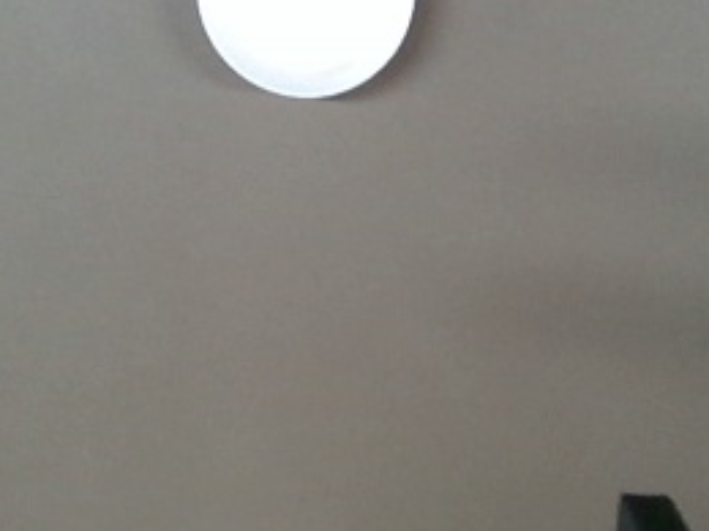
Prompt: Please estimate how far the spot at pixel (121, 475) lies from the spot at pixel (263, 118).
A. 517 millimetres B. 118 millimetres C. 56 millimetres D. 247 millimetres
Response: D. 247 millimetres

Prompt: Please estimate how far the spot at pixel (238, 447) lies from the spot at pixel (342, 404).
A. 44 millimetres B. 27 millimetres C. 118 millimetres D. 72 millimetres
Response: D. 72 millimetres

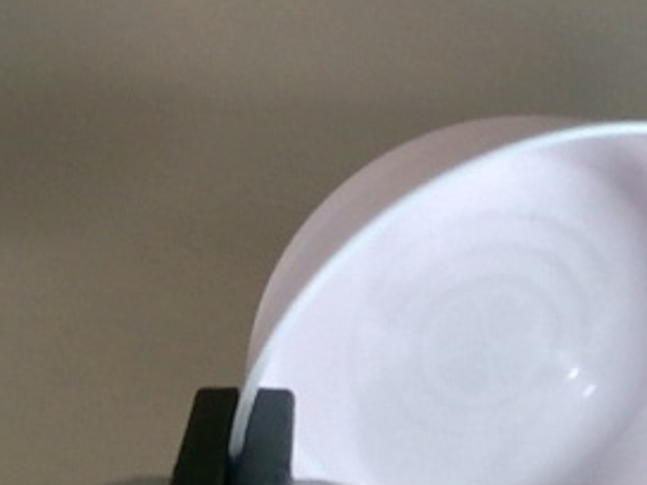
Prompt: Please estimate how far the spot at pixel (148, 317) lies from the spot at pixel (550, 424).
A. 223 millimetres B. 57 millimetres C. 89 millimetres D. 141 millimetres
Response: A. 223 millimetres

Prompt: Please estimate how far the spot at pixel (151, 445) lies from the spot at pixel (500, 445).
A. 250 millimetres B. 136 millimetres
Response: A. 250 millimetres

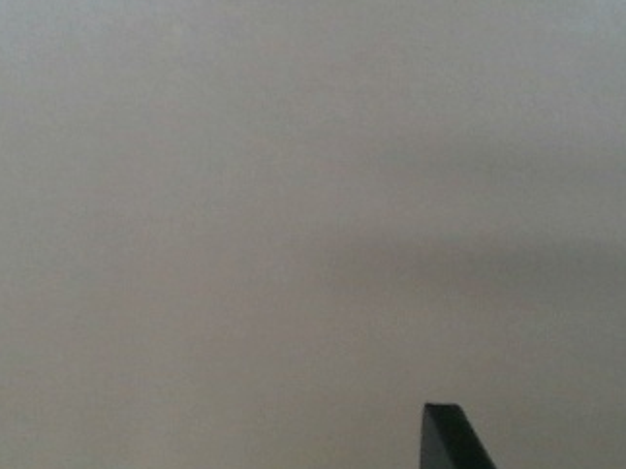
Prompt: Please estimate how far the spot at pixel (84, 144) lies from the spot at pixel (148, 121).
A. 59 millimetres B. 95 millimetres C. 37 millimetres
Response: A. 59 millimetres

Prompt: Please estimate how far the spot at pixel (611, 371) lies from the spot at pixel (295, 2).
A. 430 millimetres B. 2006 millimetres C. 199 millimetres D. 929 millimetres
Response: A. 430 millimetres

